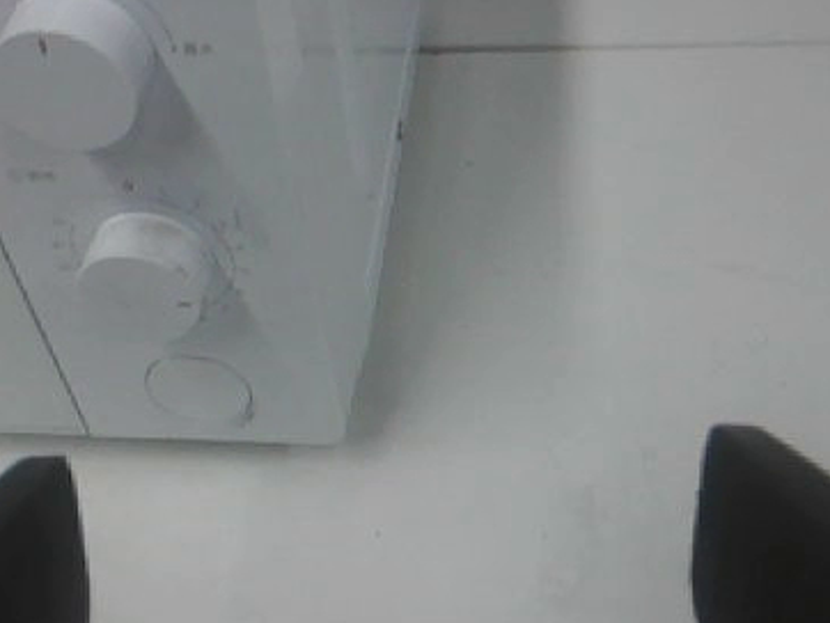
If x were measured rightward from the left edge, which of the microwave at (26, 14) and the image centre would have the higher x, the centre or the object?
a. the centre b. the object
a.
To separate the round button at (72, 62) from the gripper, is it good advice to move the round button at (72, 62) toward the camera image's left?
a. no b. yes
b.
